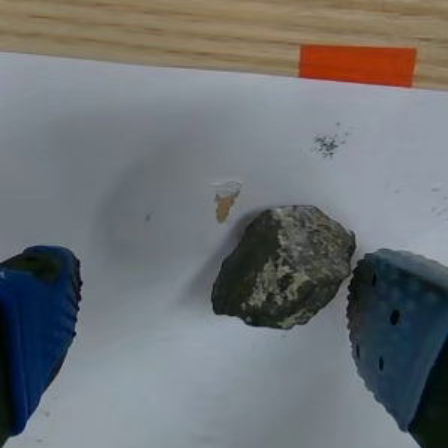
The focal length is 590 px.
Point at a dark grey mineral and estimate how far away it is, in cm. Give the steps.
Pixel: (288, 264)
Edges: (240, 242), (327, 303)
Apparent size = sqrt((327 - 240)**2 + (303 - 242)**2) = 106 px
Actual size ~ 1.9 cm
Distance = focal length * actual size / apparent size = 590 * 1.9 / 106 = 10.6 cm
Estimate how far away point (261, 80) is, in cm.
10.7
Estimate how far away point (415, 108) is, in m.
0.107
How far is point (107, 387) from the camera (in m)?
0.141
